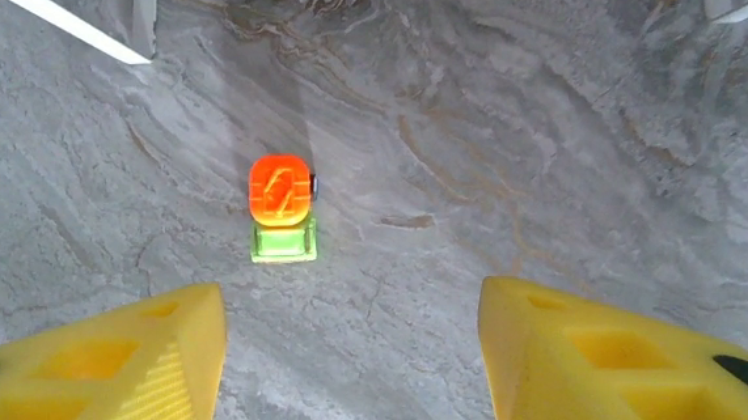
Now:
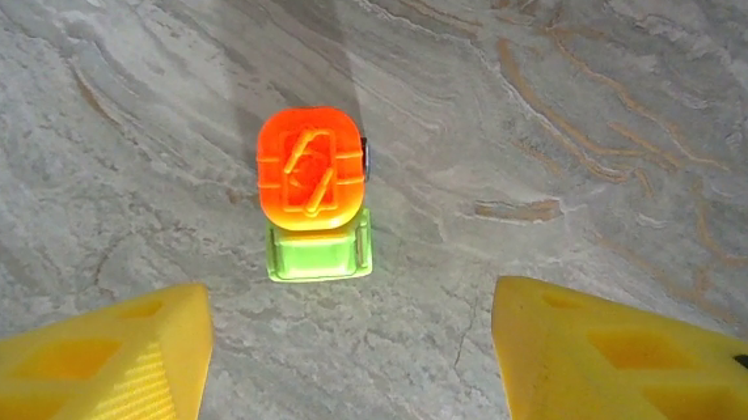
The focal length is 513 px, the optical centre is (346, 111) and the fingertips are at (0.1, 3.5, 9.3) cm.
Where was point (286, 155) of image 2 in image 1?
[265, 181]
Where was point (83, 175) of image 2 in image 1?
[131, 194]
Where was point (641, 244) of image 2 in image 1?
[481, 243]
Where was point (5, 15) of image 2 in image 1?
[85, 87]
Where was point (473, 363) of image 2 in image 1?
[378, 317]
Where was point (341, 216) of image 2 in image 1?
[296, 217]
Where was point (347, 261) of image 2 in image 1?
[299, 246]
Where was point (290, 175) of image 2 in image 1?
[267, 193]
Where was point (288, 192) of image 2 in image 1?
[266, 203]
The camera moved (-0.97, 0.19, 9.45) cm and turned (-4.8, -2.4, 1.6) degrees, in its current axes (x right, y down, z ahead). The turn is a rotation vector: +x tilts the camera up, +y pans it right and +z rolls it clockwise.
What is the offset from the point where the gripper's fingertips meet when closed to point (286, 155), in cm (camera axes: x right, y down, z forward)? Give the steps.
In image 1: (265, 181)
Lens distortion: small, but the point shifts too little to triangulate reliably
Depth by eye ≈ 11.9 cm
Right of the camera = (x − centre x) × depth ÷ focal length = (286 − 346) × 11.9 ÷ 513 = -1.4 cm
Down from the camera = (y − centre y) × depth ÷ focal length = (155 − 111) × 11.9 ÷ 513 = 1.0 cm
From the fingertips = (right, down, depth) − fingertips = (-1.4, 1.0, 11.9) − (0.1, 3.5, 9.3) = (-1.5, -2.5, 2.6) cm
Between the fingers? no
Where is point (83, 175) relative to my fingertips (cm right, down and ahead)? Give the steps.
In image 1: (131, 194)
Lens distortion: small
With the camera's turn undone = (131, 194) rotated by (4.8, 2.4, -1.6) degrees = (160, 155)
Disparity in x = 160 − 83 = 77 px
Pixels from centre = 160 − 346 = -186 px
Depth = (focal length × move right − pixels from centre × move ahead) ÷ disparity = (513 × (-0.97) − (-186) × 9.45) ÷ 77 = (-497.61 − (-1757.7)) ÷ 77 = 1260.09 ÷ 77 = 16.4 cm
Right of the camera = (x − centre x) × depth ÷ focal length = (83 − 346) × 16.4 ÷ 513 = -8.4 cm
Down from the camera = (y − centre y) × depth ÷ focal length = (175 − 111) × 16.4 ÷ 513 = 2.0 cm
From the fingertips = (right, down, depth) − fingertips = (-8.4, 2.0, 16.4) − (0.1, 3.5, 9.3) = (-8.5, -1.5, 7.1) cm
Between the fingers? no
